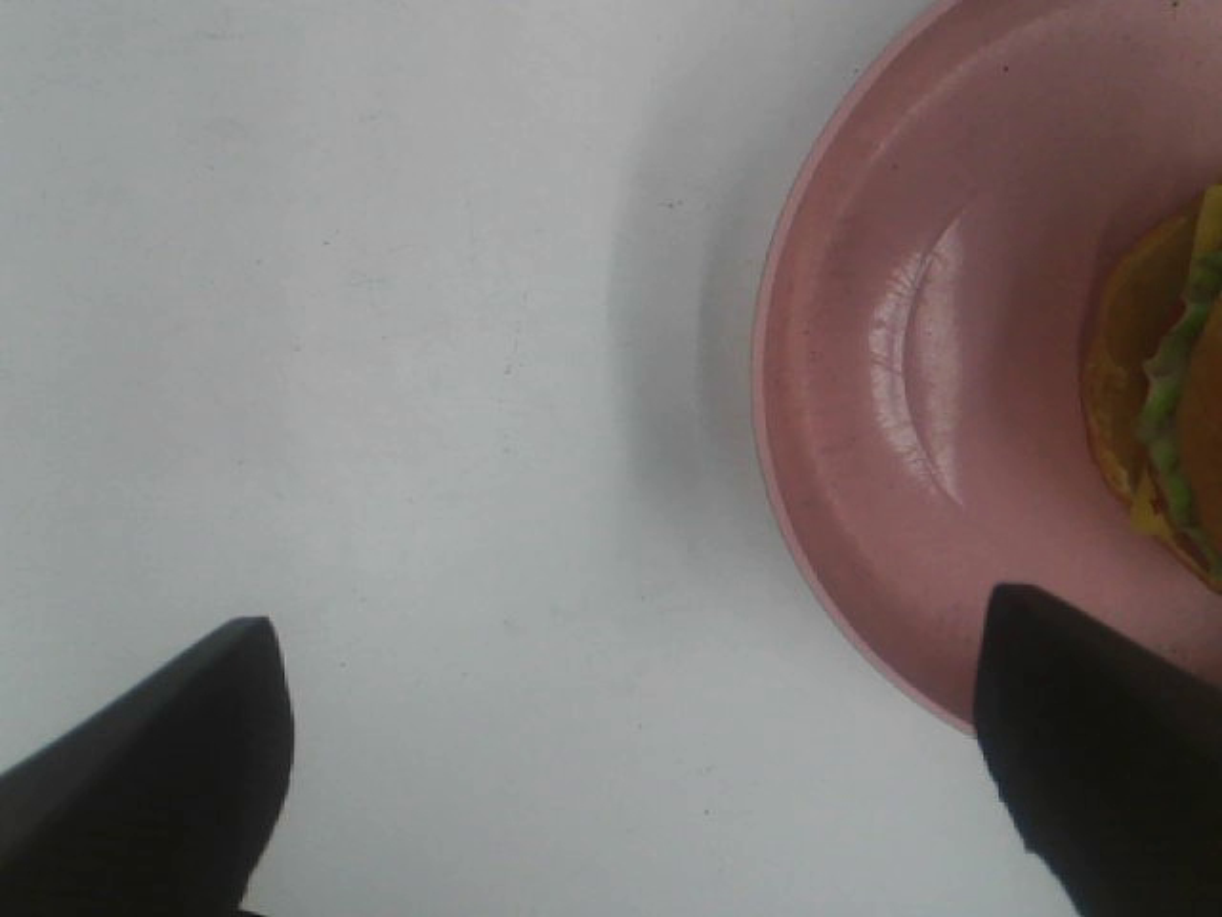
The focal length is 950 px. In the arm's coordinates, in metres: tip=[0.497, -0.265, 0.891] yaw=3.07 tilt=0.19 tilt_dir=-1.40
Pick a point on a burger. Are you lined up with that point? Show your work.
Burger: pixel (1169, 392)
Where the gripper would land: (625, 443)
Error right in the picture ~ 0.117 m
Error up in the picture ~ 0.023 m
Picture right, in the arm's axes = (cos(yaw), sin(yaw)) = (cos(3.07), sin(3.07)) = (-0.997, 0.072)
Picture up, in the arm's axes = (-sin(yaw), cos(yaw)) = (-0.072, -0.997)
Move = error right * picture right + error up * picture up = 0.117 * (-0.997, 0.072) + 0.023 * (-0.072, -0.997) = (-0.118, -0.015) m
Target = tip + move = (0.497, -0.265) + (-0.118, -0.015) = (0.379, -0.280) m
Length of the move = sqrt((-0.118)**2 + (-0.015)**2) = 0.119 m
Lined up (within 0.02 m)? 0.119 >= 0.02, so no
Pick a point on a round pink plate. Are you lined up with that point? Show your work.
Round pink plate: pixel (898, 344)
Where the gripper would land: (625, 443)
Error right in the picture ~ 0.071 m
Error up in the picture ~ 0.029 m
Picture right, in the arm's axes = (cos(yaw), sin(yaw)) = (cos(3.07), sin(3.07)) = (-0.997, 0.072)
Picture up, in the arm's axes = (-sin(yaw), cos(yaw)) = (-0.072, -0.997)
Move = error right * picture right + error up * picture up = 0.071 * (-0.997, 0.072) + 0.029 * (-0.072, -0.997) = (-0.073, -0.024) m
Target = tip + move = (0.497, -0.265) + (-0.073, -0.024) = (0.424, -0.289) m
Length of the move = sqrt((-0.073)**2 + (-0.024)**2) = 0.077 m
Lined up (within 0.02 m)? 0.077 >= 0.02, so no
